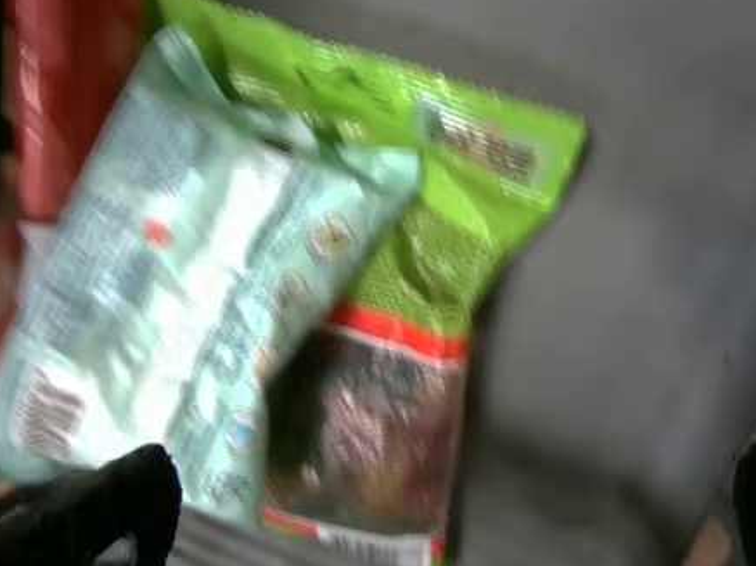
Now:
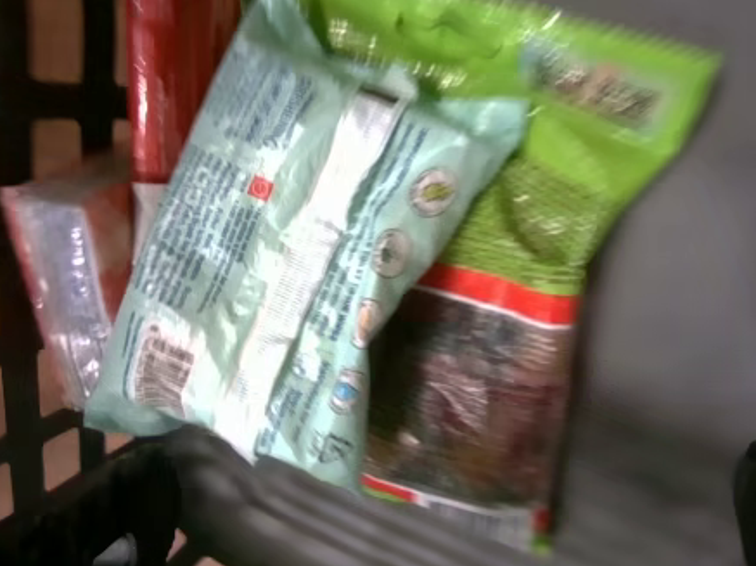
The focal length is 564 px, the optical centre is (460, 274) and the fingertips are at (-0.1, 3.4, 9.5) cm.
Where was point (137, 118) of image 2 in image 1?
[25, 159]
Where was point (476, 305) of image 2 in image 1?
[374, 345]
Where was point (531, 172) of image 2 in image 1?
[426, 219]
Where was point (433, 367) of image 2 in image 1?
[333, 405]
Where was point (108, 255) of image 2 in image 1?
out of view
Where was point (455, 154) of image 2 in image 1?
[351, 203]
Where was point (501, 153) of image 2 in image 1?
[396, 202]
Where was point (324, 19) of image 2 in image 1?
[226, 65]
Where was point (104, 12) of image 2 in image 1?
out of view
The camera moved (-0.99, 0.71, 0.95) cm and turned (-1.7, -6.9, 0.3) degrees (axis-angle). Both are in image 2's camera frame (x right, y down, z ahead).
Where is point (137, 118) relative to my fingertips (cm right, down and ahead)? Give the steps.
Match in image 1: (25, 159)
Lens distortion: small
With the camera's turn undone = (25, 159) rotated by (1.7, 6.9, -0.3) degrees = (122, 153)
Parallax in y = 153 − 118 = 35 px
Pixels from centre = 153 − 274 = -121 px
Depth = (focal length × move down − pixels from centre × move ahead) ÷ parallax = (564 × 0.71 − (-121) × 0.95) ÷ 35 = (400.44 − (-114.95)) ÷ 35 = 515.39 ÷ 35 = 14.7 cm
Right of the camera = (x − centre x) × depth ÷ focal length = (137 − 460) × 14.7 ÷ 564 = -8.4 cm
Down from the camera = (y − centre y) × depth ÷ focal length = (118 − 274) × 14.7 ÷ 564 = -4.1 cm
Offset = (right, down, depth) − fingertips = (-8.4, -4.1, 14.7) − (-0.1, 3.4, 9.5) = (-8.3, -7.5, 5.2) cm
Between the fingers? no
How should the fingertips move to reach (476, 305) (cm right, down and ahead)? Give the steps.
Match in image 1: (374, 345)
Lens distortion: small
With the camera's turn undone = (374, 345) rotated by (1.7, 6.9, -0.3) degrees = (443, 328)
Parallax in x = 443 − 476 = -33 px
Pixels from centre = 443 − 460 = -17 px
Depth = (focal length × move right − pixels from centre × move ahead) ÷ parallax = (564 × (-0.99) − (-17) × 0.95) ÷ (-33) = (-558.36 − (-16.15)) ÷ (-33) = -542.21 ÷ (-33) = 16.4 cm
Right of the camera = (x − centre x) × depth ÷ focal length = (476 − 460) × 16.4 ÷ 564 = 0.5 cm
Down from the camera = (y − centre y) × depth ÷ focal length = (305 − 274) × 16.4 ÷ 564 = 0.9 cm
Offset = (right, down, depth) − fingertips = (0.5, 0.9, 16.4) − (-0.1, 3.4, 9.5) = (0.6, -2.5, 6.9) cm
Between the fingers? no
